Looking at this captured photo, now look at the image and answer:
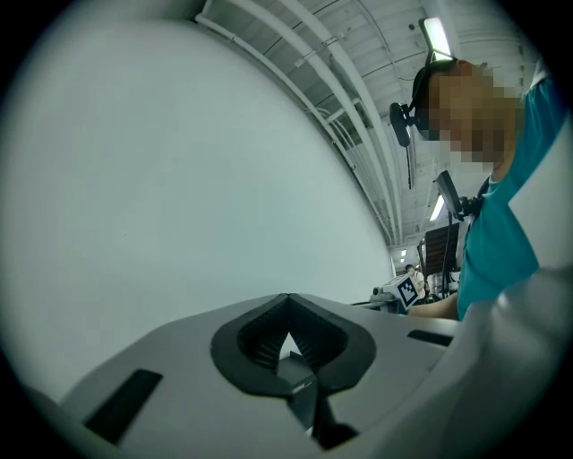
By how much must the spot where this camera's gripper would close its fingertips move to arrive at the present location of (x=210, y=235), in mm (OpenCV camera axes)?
(-148, -43, 127)

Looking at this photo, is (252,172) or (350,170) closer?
(252,172)

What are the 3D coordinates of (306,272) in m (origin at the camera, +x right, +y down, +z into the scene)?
(0.069, 0.141, 0.425)

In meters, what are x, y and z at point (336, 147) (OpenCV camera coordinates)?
(0.519, -0.838, 1.211)

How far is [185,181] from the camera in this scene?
8.58 inches

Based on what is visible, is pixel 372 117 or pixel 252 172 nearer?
pixel 252 172

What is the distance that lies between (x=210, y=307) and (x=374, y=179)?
77.99 inches

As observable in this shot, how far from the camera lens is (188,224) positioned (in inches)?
8.25

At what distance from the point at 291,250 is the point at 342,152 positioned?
123.5cm

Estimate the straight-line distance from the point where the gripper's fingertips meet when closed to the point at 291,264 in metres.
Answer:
0.275

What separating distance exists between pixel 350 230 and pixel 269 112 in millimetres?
850

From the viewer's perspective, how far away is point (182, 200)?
20.8cm

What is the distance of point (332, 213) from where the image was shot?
0.718 m

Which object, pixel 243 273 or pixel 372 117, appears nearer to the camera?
pixel 243 273

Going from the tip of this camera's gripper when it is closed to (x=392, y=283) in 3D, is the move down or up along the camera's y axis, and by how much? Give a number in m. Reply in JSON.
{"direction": "down", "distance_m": 0.073}

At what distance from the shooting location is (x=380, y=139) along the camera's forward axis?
97.1 cm

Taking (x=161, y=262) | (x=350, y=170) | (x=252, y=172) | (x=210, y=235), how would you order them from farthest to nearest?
(x=350, y=170), (x=252, y=172), (x=210, y=235), (x=161, y=262)

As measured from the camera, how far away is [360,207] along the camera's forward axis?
1.355 metres

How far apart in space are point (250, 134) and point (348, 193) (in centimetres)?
100.5

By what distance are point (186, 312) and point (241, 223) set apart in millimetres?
202

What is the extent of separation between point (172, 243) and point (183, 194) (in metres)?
0.091

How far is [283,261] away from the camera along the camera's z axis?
1.182ft

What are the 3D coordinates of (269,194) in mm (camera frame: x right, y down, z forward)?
(-47, -103, 386)

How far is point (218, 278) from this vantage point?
0.741 ft

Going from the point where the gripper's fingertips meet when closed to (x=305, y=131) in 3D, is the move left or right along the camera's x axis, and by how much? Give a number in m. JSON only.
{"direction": "right", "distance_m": 0.127}

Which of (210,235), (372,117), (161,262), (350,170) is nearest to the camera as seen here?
(161,262)

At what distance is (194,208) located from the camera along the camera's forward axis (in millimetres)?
224
